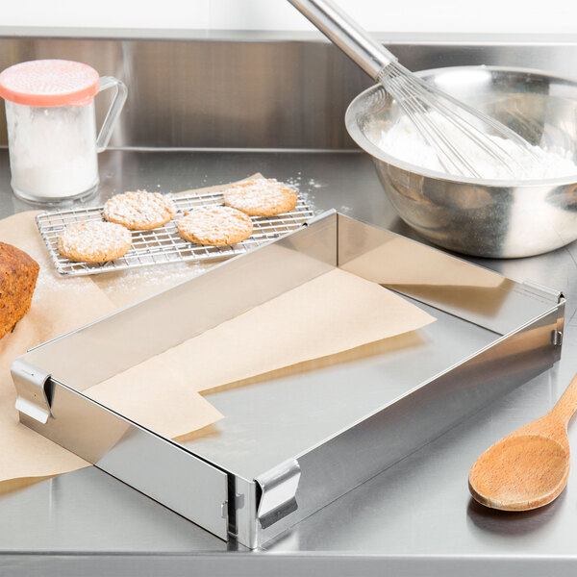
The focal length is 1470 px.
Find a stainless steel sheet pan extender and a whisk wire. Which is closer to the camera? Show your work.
Stainless steel sheet pan extender: at (286, 411), depth ≈ 119.0 cm
Whisk wire: at (453, 115), depth ≈ 142.8 cm
Comparison: 119.0 < 142.8
Closer to the camera: stainless steel sheet pan extender
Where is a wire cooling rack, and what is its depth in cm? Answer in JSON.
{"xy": [163, 237], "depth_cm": 142.6}
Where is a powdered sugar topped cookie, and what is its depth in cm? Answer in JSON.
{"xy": [214, 226], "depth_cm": 139.7}
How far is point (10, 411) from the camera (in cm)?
116.9
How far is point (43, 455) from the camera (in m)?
1.125
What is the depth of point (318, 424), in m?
1.177
